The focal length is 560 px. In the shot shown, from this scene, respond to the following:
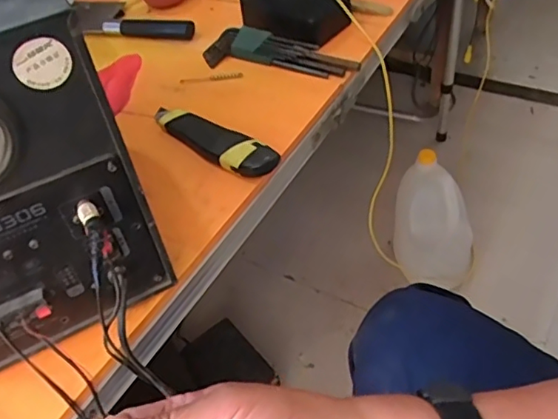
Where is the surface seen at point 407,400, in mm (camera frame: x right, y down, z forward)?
(68, 102, 297)

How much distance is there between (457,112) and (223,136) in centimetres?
96.3

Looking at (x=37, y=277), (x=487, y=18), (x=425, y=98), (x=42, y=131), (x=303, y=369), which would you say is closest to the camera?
(x=42, y=131)

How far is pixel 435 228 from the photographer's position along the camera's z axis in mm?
940

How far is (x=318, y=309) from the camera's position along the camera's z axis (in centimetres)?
102.7

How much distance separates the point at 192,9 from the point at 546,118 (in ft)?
3.064

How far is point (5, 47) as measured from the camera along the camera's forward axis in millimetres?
268

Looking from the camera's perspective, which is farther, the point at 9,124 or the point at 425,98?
the point at 425,98

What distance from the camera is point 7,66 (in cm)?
27.3

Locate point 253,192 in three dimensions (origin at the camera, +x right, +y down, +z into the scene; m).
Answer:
(-0.023, -0.015, 0.504)

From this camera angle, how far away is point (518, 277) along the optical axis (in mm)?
992

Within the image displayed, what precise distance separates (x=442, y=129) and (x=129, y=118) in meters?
0.882

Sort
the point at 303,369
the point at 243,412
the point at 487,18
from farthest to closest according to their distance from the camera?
the point at 487,18 → the point at 303,369 → the point at 243,412

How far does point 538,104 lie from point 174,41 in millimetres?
1012

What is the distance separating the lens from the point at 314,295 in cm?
104.5

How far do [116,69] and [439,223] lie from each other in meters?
0.561

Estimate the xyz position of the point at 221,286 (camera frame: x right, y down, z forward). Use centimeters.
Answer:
(-11.3, 15.1, 109.9)

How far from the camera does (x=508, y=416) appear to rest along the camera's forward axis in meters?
0.288

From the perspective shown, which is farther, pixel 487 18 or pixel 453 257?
pixel 487 18

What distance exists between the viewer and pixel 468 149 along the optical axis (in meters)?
1.220

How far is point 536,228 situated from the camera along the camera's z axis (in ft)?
3.437

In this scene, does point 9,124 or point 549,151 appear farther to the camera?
point 549,151
